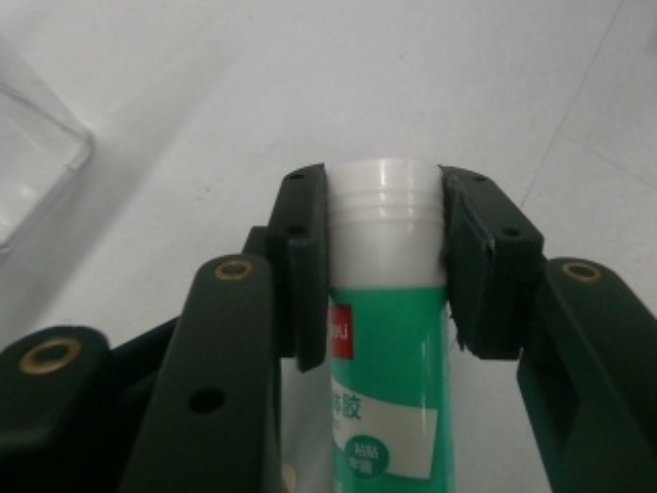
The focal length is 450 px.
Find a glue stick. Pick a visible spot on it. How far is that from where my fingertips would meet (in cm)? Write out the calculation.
Where the fingertips would meet: at (373, 227), depth ≈ 10.8 cm
Glue stick: at (387, 276), depth ≈ 7.9 cm
Ahead = object depth − fingertip depth = 7.9 − 10.8 = -2.9 cm
Right of the fingertips ≈ 0.1 cm
Down from the fingertips ≈ 1.0 cm
Total distance = √(ahead² + right² + down²) = √((-2.9)² + 0.1² + 1.0²) = 3.1 cm
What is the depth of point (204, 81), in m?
0.14
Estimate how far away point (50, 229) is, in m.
0.13
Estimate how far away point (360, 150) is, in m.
0.14
